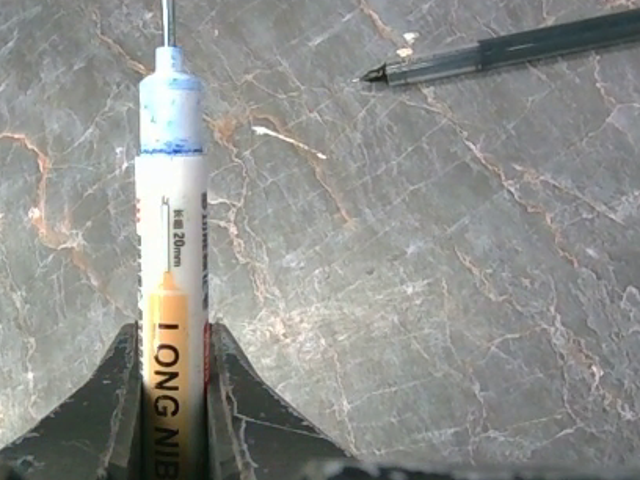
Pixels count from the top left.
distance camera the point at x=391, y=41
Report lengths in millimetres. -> 268
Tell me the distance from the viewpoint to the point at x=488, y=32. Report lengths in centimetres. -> 25.9
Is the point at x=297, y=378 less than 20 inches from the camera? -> yes
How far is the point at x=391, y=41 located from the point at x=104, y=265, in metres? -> 0.141
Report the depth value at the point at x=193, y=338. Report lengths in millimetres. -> 103
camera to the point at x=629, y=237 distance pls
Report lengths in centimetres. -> 22.3
